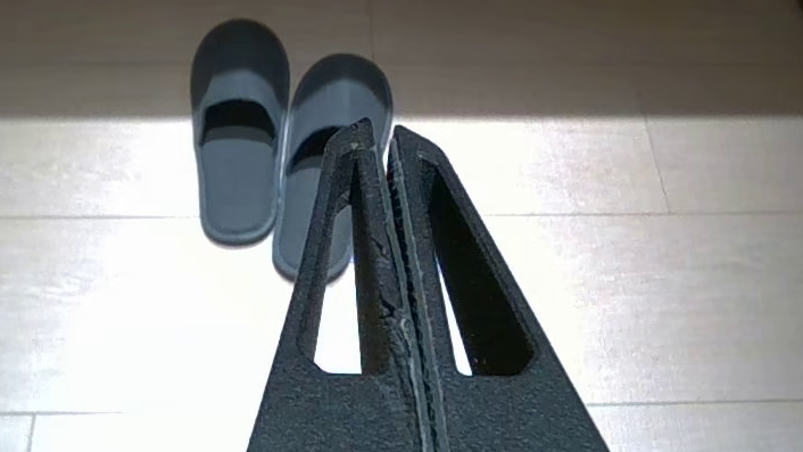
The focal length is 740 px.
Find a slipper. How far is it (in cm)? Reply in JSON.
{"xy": [239, 65], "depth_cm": 77.4}
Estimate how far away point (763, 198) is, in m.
0.785
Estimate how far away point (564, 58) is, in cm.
86.7
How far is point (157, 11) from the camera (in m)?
0.881
